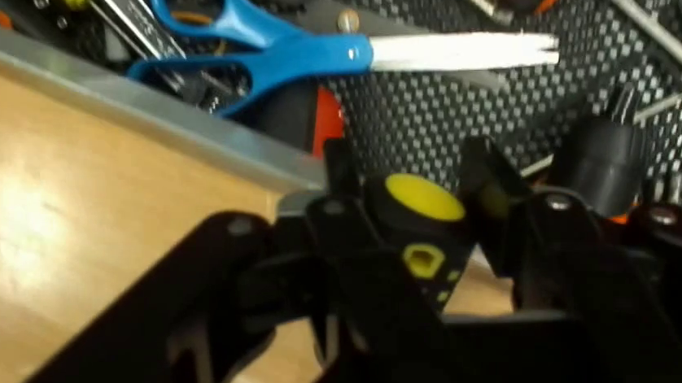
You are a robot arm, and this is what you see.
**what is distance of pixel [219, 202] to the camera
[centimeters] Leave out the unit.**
18.0

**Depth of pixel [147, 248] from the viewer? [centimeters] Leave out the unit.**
18.7

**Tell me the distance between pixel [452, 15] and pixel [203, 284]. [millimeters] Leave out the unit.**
272

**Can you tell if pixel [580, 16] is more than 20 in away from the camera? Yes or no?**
no

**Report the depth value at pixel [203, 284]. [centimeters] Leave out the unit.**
9.8

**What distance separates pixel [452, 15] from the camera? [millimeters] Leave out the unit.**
330

